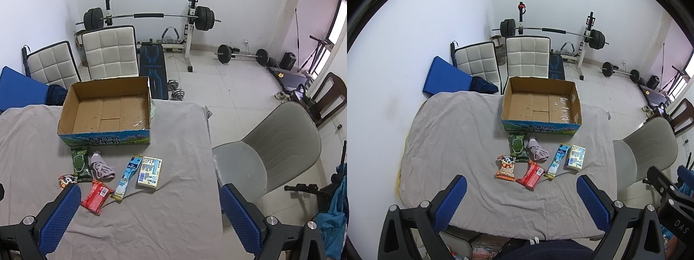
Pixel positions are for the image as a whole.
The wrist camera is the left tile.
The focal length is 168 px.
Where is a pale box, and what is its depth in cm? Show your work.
Pixel: (149, 172)
Endpoints: (146, 187), (152, 157)
Apparent size = √((152 - 146)² + (187 - 157)²) = 31 px
Real size ≈ 9.6 cm
Depth = focal length × real size / apparent size = 168 × 9.6 / 31 = 52.0 cm
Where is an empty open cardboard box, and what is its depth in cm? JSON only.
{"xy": [108, 115], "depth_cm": 67.1}
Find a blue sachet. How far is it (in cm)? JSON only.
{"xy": [128, 177], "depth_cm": 52.9}
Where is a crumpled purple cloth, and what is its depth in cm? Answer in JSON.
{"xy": [101, 169], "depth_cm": 52.1}
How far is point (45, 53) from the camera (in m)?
0.942
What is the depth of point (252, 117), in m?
1.603
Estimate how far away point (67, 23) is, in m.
1.454
